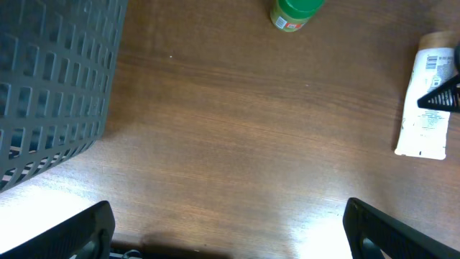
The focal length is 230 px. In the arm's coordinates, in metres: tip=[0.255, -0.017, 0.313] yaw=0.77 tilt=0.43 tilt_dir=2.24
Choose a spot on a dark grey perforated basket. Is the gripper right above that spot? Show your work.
Dark grey perforated basket: pixel (61, 33)
Where the gripper would land: (222, 144)
Offset right in the picture ≈ -0.162 m
Offset up in the picture ≈ 0.125 m
Picture right, in the arm's axes = (cos(yaw), sin(yaw)) = (cos(0.77), sin(0.77)) = (0.718, 0.696)
Picture up, in the arm's axes = (-sin(yaw), cos(yaw)) = (-0.696, 0.718)
Move = offset right × picture right + offset up × picture up = -0.162 × (0.718, 0.696) + 0.125 × (-0.696, 0.718) = (-0.203, -0.023) m
New position = tip + move = (0.255, -0.017) + (-0.203, -0.023) = (0.052, -0.040) m
Distance to move = √((-0.203)² + (-0.023)²) = 0.204 m
Lined up (within 0.02 m)? 0.204 ≥ 0.02, so no
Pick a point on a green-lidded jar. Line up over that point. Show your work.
Green-lidded jar: pixel (292, 11)
Where the gripper would land: (222, 144)
Offset right in the picture ≈ 0.102 m
Offset up in the picture ≈ 0.203 m
Picture right, in the arm's axes = (cos(yaw), sin(yaw)) = (cos(0.77), sin(0.77)) = (0.718, 0.696)
Picture up, in the arm's axes = (-sin(yaw), cos(yaw)) = (-0.696, 0.718)
Move = offset right × picture right + offset up × picture up = 0.102 × (0.718, 0.696) + 0.203 × (-0.696, 0.718) = (-0.068, 0.217) m
New position = tip + move = (0.255, -0.017) + (-0.068, 0.217) = (0.187, 0.200) m
Distance to move = √((-0.068)² + 0.217²) = 0.227 m
Lined up already (within 0.02 m)? 0.227 ≥ 0.02, so no
